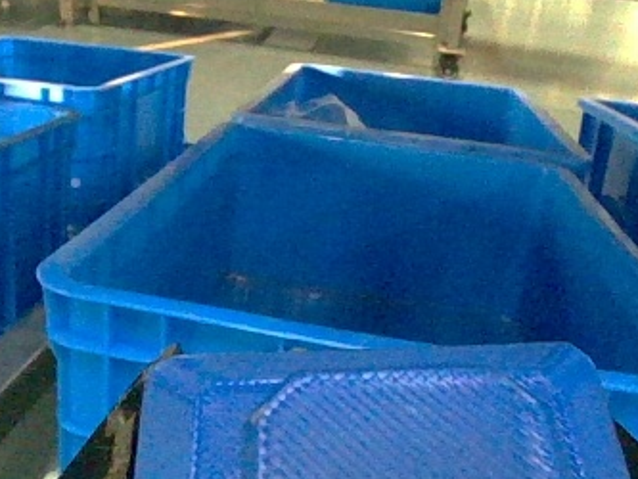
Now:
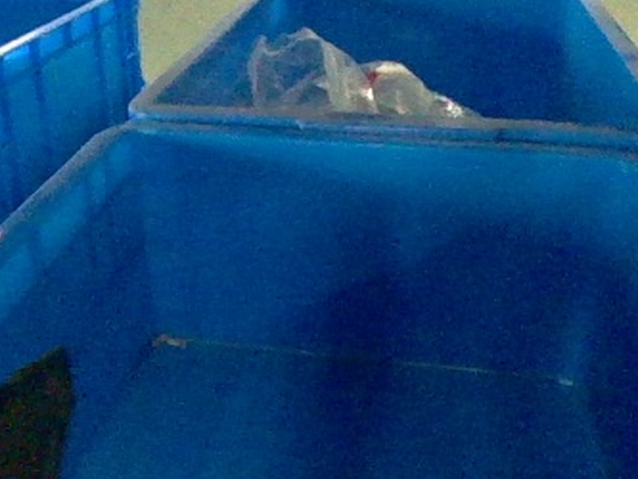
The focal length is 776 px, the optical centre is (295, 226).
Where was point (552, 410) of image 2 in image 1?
[496, 328]
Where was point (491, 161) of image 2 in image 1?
[465, 162]
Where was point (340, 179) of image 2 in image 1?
[369, 167]
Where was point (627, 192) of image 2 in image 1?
[547, 183]
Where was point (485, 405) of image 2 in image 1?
[452, 323]
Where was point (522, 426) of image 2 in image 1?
[476, 334]
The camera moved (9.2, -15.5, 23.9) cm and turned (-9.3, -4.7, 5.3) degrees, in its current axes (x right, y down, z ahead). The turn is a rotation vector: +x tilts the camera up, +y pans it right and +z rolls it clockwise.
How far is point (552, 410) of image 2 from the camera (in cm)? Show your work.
In image 1: (496, 328)
Lens distortion: small
With the camera's turn undone = (496, 328) rotated by (9.3, 4.7, -5.3) degrees = (567, 180)
Shift in y = 180 − 410 = -230 px
Pixels from centre = 180 − 226 = -46 px
Depth = (focal length × move down − pixels from centre × move ahead) / shift = (776 × (-15.5) − (-46) × 23.9) / (-230) = (-12028 − (-1099.4)) / (-230) = -10928.6 / (-230) = 47.5 cm
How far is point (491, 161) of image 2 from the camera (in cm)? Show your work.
In image 1: (465, 162)
Lens distortion: small
With the camera's turn undone = (465, 162) rotated by (9.3, 4.7, -5.3) degrees = (526, 10)
Shift in y = 10 − 161 = -151 px
Pixels from centre = 10 − 226 = -216 px
Depth = (focal length × move down − pixels from centre × move ahead) / shift = (776 × (-15.5) − (-216) × 23.9) / (-151) = (-12028 − (-5162.4)) / (-151) = -6865.6 / (-151) = 45.5 cm
